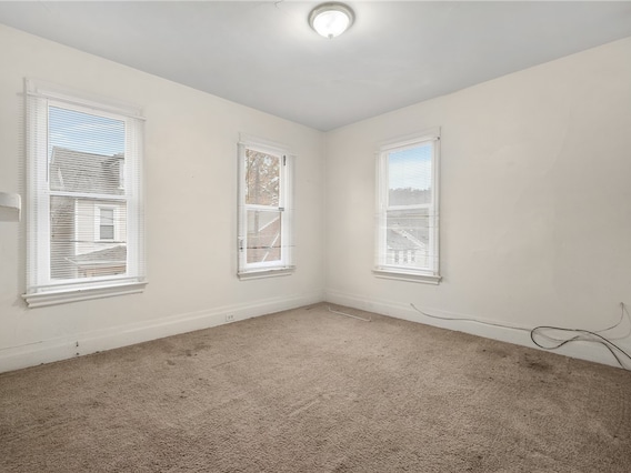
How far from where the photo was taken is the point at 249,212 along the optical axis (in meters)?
4.06

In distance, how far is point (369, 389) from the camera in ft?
7.43

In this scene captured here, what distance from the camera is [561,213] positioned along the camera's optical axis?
2987 millimetres

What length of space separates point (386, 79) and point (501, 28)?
106 centimetres

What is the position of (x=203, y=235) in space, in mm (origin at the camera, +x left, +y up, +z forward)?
(1264, 7, 3562)

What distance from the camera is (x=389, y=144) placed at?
4.19 meters

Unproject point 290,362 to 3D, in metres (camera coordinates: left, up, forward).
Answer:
(0.21, -1.06, 2.68)

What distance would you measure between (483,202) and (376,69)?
1.75 metres

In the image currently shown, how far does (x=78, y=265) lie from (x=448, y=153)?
12.7ft

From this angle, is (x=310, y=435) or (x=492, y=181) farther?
(x=492, y=181)

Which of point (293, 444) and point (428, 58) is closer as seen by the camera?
point (293, 444)

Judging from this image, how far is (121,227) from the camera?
2967mm

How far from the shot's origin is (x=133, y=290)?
9.87 feet

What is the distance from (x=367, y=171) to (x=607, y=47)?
2485 millimetres

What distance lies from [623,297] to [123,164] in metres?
4.49

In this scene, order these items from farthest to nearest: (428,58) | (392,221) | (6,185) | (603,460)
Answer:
1. (392,221)
2. (428,58)
3. (6,185)
4. (603,460)

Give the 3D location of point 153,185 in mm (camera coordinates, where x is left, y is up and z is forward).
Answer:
(1627, 509, 3148)

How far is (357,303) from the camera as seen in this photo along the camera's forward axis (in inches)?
179

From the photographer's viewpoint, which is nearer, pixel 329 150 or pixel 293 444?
pixel 293 444

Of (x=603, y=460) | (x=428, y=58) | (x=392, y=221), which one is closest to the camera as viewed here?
(x=603, y=460)

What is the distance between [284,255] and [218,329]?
140 centimetres

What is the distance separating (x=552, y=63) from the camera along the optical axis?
9.92 feet

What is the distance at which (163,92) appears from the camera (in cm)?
323
